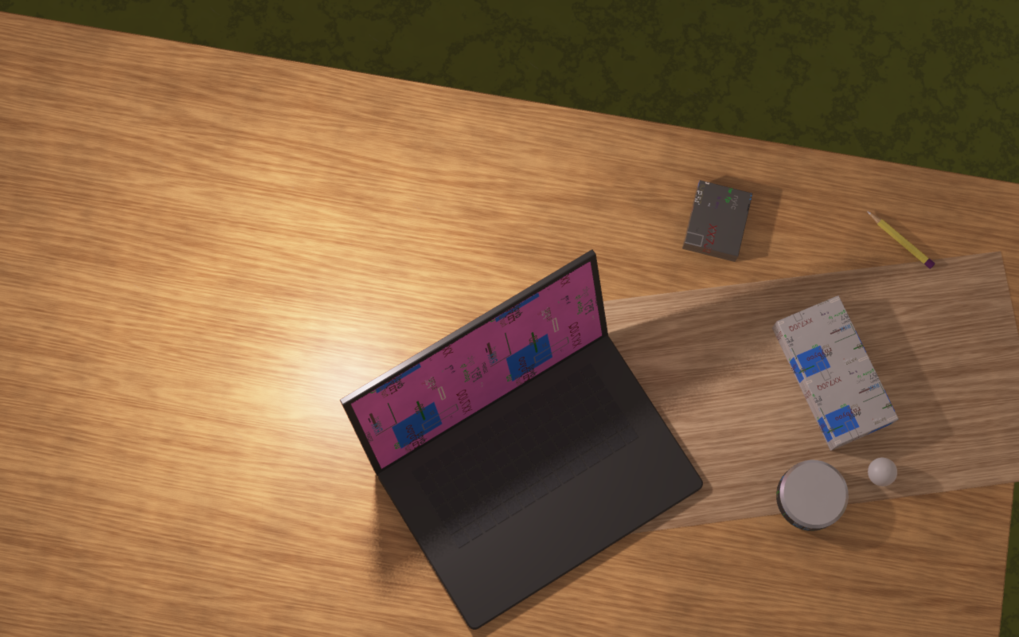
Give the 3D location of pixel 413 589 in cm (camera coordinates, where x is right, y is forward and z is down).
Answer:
(-11.8, 215.8, 33.2)

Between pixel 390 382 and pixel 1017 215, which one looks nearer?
pixel 390 382

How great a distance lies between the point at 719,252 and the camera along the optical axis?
7.364 ft

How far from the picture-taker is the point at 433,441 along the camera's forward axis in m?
2.19

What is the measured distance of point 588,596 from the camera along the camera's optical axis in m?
2.16

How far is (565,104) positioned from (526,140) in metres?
0.70

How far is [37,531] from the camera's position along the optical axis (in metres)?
2.16

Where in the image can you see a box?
(834, 373)

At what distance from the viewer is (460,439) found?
2.19 metres

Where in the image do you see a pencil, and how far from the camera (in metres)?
[903,241], 2.273 metres

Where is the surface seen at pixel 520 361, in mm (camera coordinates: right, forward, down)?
(13, 2150, 52)

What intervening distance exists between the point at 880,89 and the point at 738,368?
963mm

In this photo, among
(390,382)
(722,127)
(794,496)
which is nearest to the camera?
(390,382)

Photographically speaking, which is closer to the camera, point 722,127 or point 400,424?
point 400,424

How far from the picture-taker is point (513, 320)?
2.06 meters

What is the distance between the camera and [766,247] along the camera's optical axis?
7.467ft

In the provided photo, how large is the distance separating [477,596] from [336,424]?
27.9 centimetres

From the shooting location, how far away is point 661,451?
2.19m

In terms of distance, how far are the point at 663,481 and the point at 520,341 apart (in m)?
0.26
